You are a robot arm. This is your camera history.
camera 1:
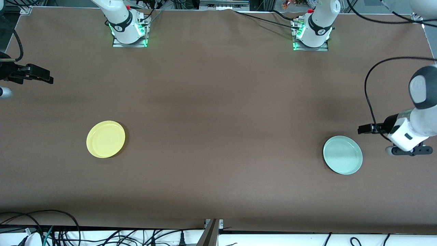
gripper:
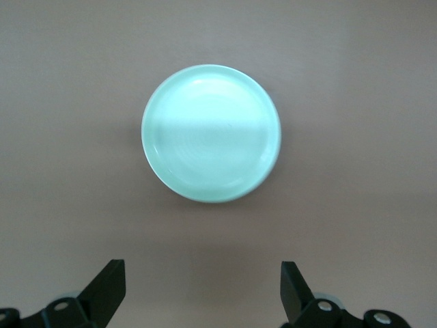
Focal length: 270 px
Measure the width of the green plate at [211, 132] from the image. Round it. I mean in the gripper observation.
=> 7 inches
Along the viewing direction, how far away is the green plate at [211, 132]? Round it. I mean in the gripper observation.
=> 15 inches
